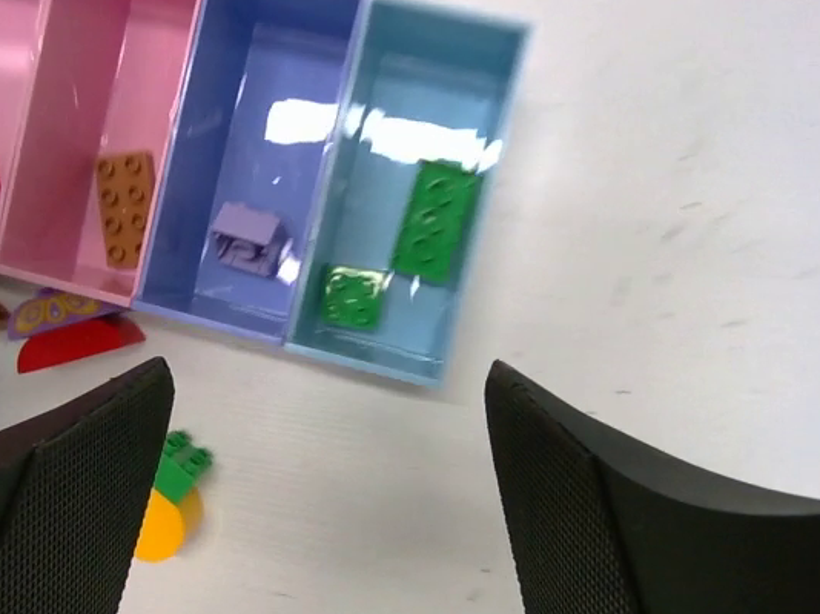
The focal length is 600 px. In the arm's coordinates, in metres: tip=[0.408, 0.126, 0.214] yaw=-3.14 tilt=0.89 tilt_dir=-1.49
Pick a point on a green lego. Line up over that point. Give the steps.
Green lego: at (446, 191)
Where the gripper would land: (371, 339)
Gap right in the image ≈ 0.040 m
Gap up in the image ≈ 0.083 m
Image right, in the arm's axes = (cos(yaw), sin(yaw)) = (cos(-3.14), sin(-3.14)) = (-1.000, -0.002)
Image up, in the arm's axes = (-sin(yaw), cos(yaw)) = (0.002, -1.000)
Move = gap right * image right + gap up * image up = 0.040 * (-1.000, -0.002) + 0.083 * (0.002, -1.000) = (-0.040, -0.083) m
New position = tip + move = (0.408, 0.126) + (-0.040, -0.083) = (0.368, 0.043) m
Distance to move = sqrt((-0.040)^2 + (-0.083)^2) = 0.092 m
Lined up before the move (within 0.02 m)? 0.092 >= 0.02, so no
